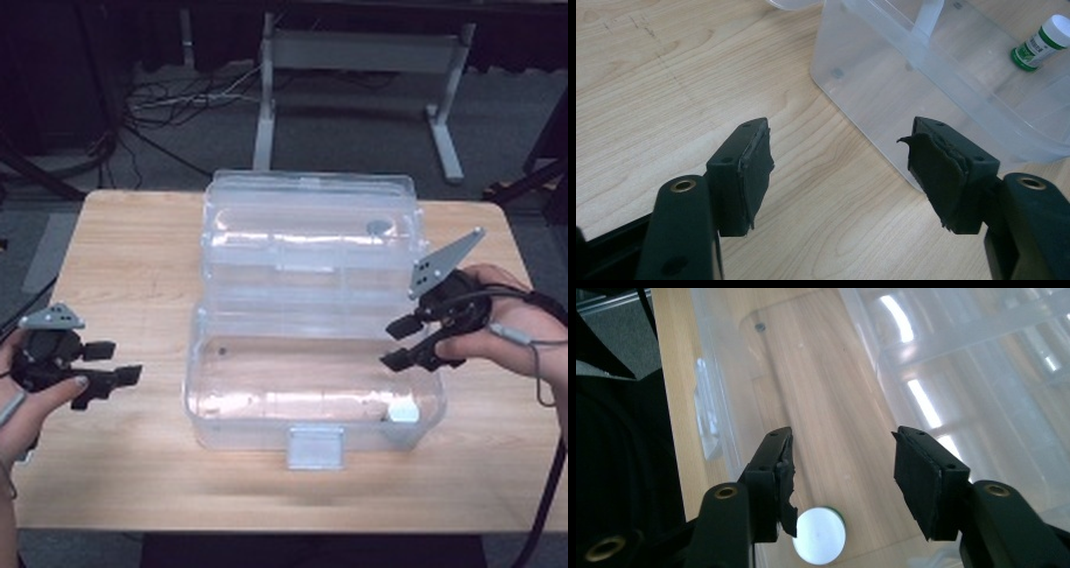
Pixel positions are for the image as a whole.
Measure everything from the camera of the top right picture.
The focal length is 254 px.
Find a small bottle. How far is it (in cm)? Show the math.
Location: (1042, 41)
Edges: (1035, 33), (1052, 53)
Size in the image = √((1052 − 1035)² + (53 − 33)²) = 26 px
Physical size ≈ 3.2 cm
Depth = focal length × physical size / size in the image = 254 × 3.2 / 26 = 31.3 cm
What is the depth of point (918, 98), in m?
0.162
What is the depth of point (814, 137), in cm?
21.5
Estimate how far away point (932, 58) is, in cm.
13.7
